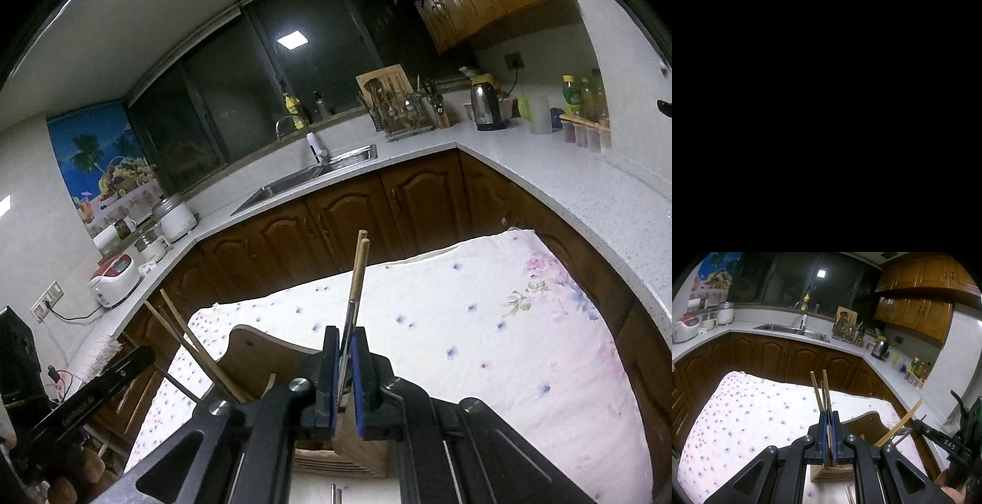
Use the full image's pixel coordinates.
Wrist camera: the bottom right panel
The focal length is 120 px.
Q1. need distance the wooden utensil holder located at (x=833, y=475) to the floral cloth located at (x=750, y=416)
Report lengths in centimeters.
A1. 27.1 cm

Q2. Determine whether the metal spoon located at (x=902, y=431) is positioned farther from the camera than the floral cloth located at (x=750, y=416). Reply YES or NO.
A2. NO

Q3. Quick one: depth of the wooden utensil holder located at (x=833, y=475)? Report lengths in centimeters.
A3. 17.2 cm

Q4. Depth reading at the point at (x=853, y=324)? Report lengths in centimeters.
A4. 135.5 cm

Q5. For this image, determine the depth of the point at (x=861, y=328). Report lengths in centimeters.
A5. 137.6 cm

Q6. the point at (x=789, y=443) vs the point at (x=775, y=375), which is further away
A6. the point at (x=775, y=375)

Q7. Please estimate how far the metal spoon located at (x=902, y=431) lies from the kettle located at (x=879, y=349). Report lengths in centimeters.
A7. 119.2 cm

